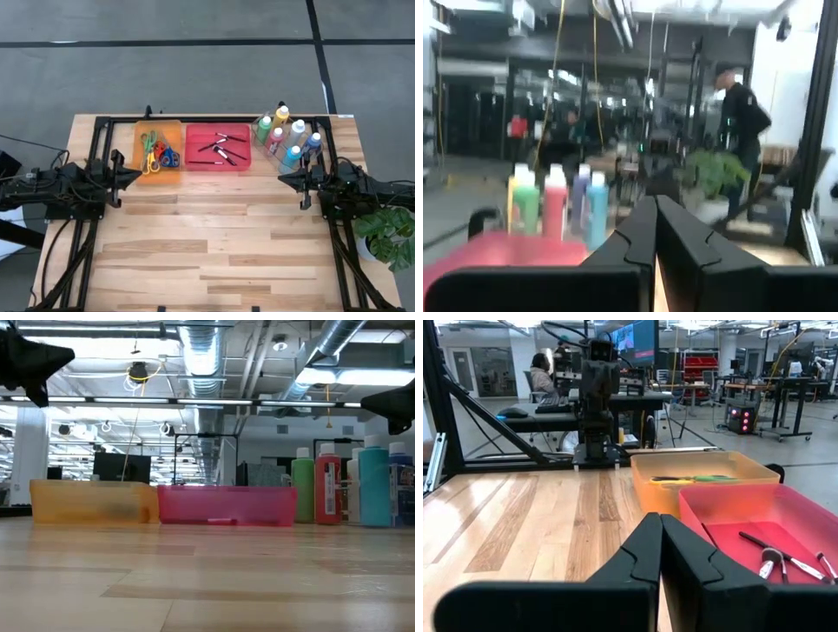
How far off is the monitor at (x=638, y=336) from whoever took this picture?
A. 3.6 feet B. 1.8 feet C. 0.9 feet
A
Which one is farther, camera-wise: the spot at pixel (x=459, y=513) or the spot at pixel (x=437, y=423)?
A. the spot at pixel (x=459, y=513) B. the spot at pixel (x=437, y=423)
B
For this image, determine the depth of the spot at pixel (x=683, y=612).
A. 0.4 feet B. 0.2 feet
B
